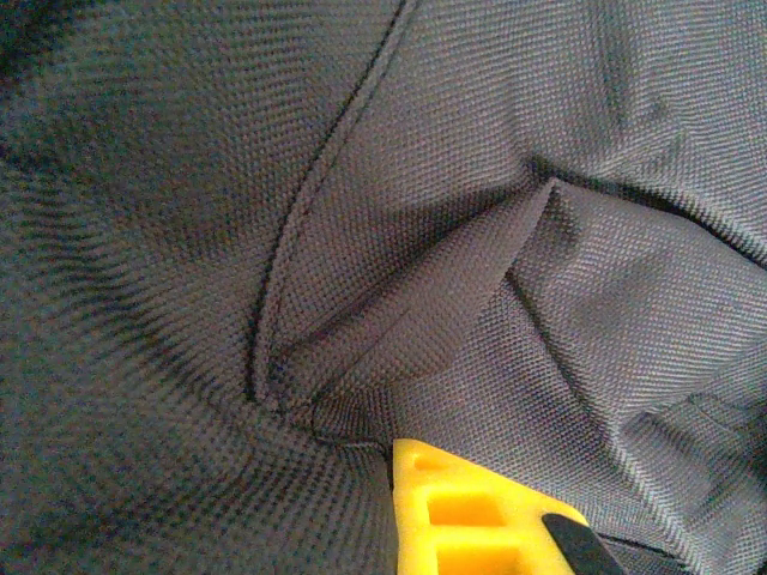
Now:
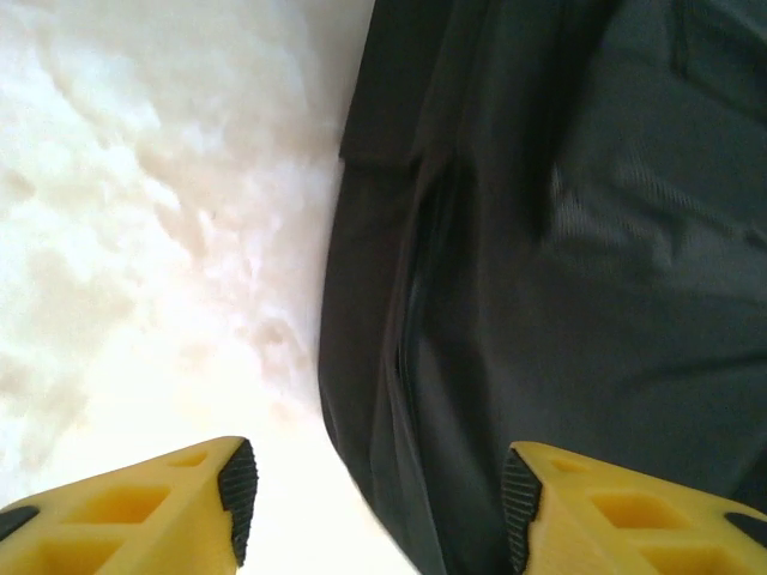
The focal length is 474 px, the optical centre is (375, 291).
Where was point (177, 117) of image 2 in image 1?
out of view
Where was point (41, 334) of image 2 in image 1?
out of view
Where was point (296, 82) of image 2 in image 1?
out of view
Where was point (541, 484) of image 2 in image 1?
on the gripper
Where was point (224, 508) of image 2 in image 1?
on the gripper
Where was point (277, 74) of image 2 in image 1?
out of view
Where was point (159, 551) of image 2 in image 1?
on the gripper
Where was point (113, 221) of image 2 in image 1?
out of view
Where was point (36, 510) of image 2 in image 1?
on the gripper
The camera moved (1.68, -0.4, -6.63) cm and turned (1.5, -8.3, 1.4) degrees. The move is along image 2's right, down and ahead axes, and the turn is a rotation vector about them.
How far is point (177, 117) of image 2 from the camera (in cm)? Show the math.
Match in image 1: out of view, so can't triangulate
Depth by eye ~ 20.4 cm
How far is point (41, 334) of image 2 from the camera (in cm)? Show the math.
Match in image 1: out of view, so can't triangulate
Depth by eye ~ 19.9 cm
